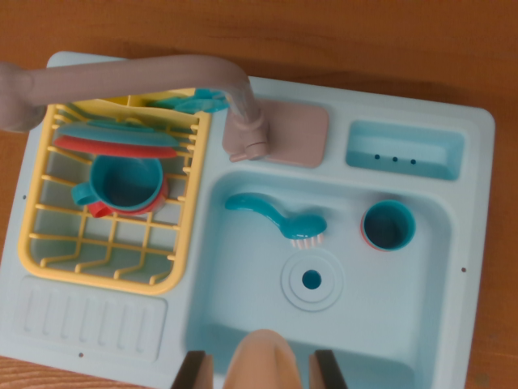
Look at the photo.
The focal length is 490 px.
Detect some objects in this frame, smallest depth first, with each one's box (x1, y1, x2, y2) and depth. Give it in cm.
- red plate: [53, 135, 176, 158]; 37.5 cm
- blue plate: [57, 120, 179, 147]; 38.4 cm
- red cup: [87, 176, 168, 218]; 43.6 cm
- blue dish brush: [225, 193, 327, 249]; 43.7 cm
- blue cup: [361, 200, 416, 251]; 44.8 cm
- toy kitchen sink: [0, 78, 495, 389]; 45.1 cm
- blue cup: [72, 156, 163, 212]; 45.4 cm
- yellow dish rack: [19, 89, 210, 295]; 45.8 cm

